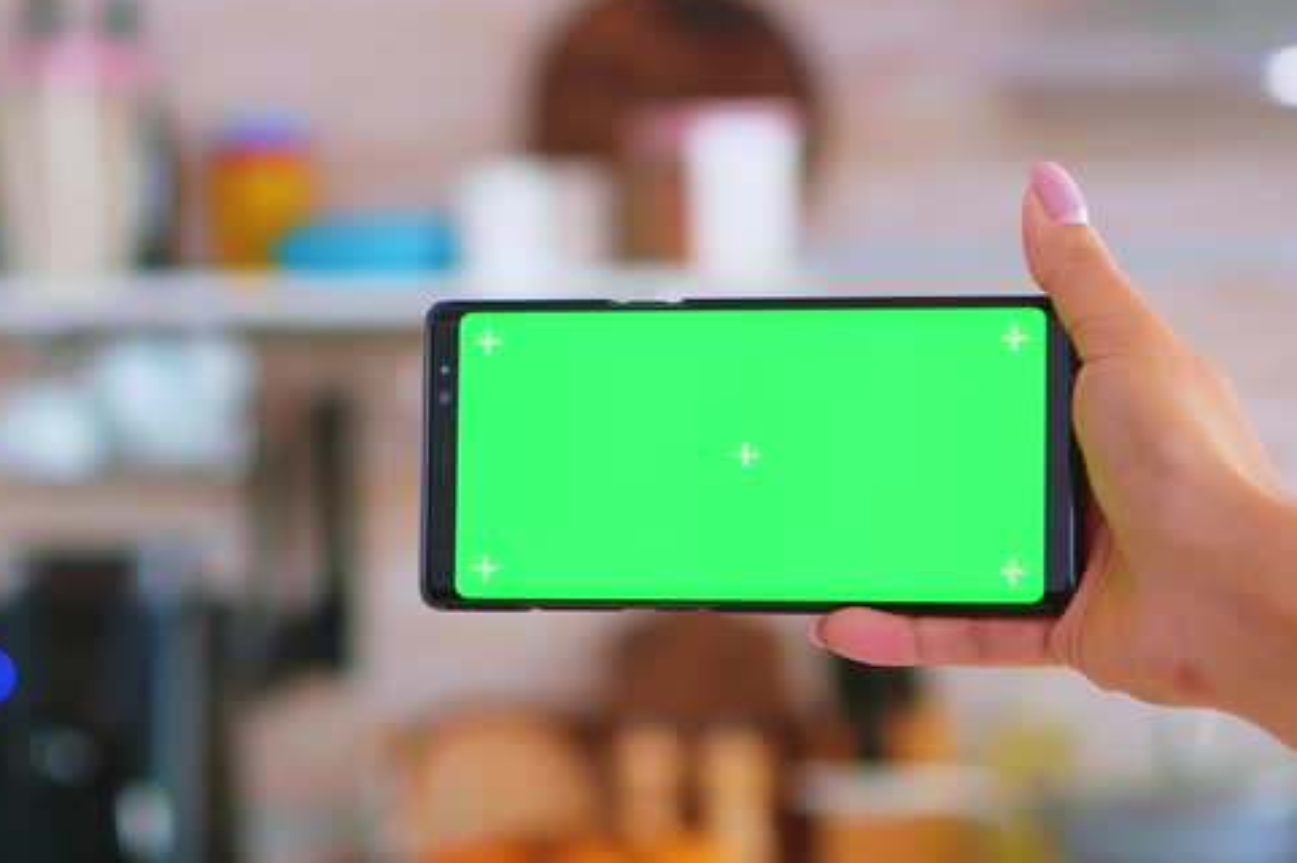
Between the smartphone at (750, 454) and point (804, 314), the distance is 3.7 centimetres.
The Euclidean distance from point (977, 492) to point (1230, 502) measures 6.4 centimetres.
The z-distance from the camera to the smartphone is 75.0 centimetres.
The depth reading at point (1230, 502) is 71.5 centimetres.
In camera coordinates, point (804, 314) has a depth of 74.6 centimetres.
